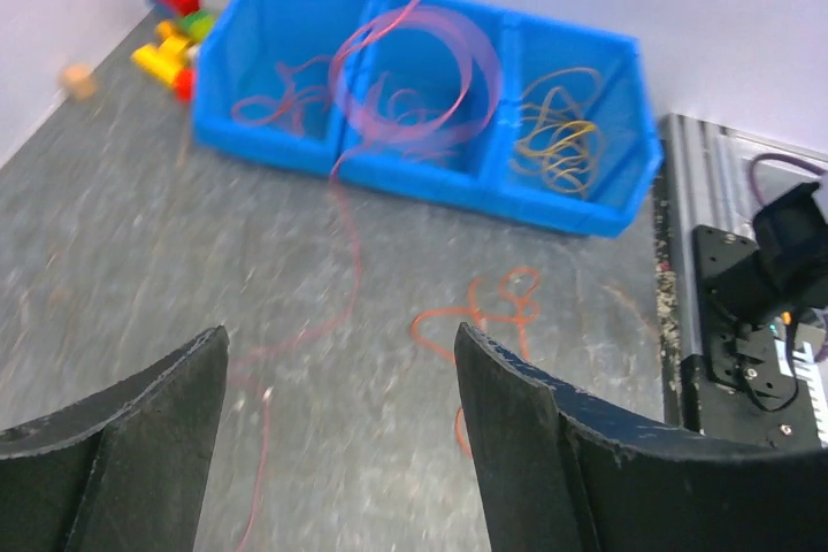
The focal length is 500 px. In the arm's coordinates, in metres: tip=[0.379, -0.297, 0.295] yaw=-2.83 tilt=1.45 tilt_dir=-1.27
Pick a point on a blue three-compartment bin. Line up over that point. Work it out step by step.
Blue three-compartment bin: at (429, 185)
Going straight down, the gripper lands at: (322, 496)
Gap right in the image ≈ 0.105 m
Gap up in the image ≈ 0.295 m
Image right, in the arm's axes = (cos(yaw), sin(yaw)) = (cos(-2.83), sin(-2.83)) = (-0.952, -0.307)
Image up, in the arm's axes = (-sin(yaw), cos(yaw)) = (0.307, -0.952)
Move = gap right × image right + gap up × image up = 0.105 × (-0.952, -0.307) + 0.295 × (0.307, -0.952) = (-0.009, -0.313) m
Goal = tip + move = (0.379, -0.297) + (-0.009, -0.313) = (0.370, -0.610) m
Length of the move = √((-0.009)² + (-0.313)²) = 0.313 m
Lined up to begin with (within 0.02 m)? 0.313 ≥ 0.02, so no
